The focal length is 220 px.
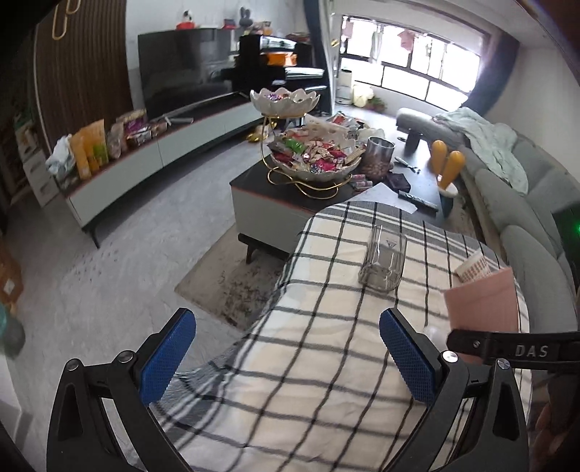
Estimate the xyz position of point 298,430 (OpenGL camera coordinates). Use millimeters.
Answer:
(13, -212, -193)

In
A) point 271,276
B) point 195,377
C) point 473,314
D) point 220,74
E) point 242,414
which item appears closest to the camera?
point 473,314

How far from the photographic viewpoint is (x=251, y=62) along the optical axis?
1.675 metres

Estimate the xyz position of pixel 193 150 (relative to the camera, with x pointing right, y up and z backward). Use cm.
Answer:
(-69.5, 70.6, -142.1)

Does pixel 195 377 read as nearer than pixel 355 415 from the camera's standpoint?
No

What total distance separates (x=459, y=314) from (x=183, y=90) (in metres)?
2.015

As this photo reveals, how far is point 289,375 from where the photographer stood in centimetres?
24.2

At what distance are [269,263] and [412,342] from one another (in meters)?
0.904

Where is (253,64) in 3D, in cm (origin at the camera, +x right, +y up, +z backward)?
(-34.4, 185.6, -168.2)

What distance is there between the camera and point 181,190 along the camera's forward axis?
1.360m

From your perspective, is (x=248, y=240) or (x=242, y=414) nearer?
(x=242, y=414)

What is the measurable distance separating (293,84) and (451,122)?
189.6 cm

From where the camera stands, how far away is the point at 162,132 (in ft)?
3.744

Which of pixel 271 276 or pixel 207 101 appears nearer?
pixel 271 276

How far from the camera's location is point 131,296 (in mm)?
805

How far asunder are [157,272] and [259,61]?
2.137 metres

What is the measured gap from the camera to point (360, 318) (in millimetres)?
297

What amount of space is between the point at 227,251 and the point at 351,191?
0.620 m

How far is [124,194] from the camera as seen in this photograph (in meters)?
1.036

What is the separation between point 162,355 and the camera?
0.070 m

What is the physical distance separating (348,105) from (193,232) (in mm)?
4030

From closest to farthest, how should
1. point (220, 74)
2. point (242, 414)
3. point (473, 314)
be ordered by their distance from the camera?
1. point (473, 314)
2. point (242, 414)
3. point (220, 74)

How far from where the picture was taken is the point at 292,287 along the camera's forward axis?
1.084 feet
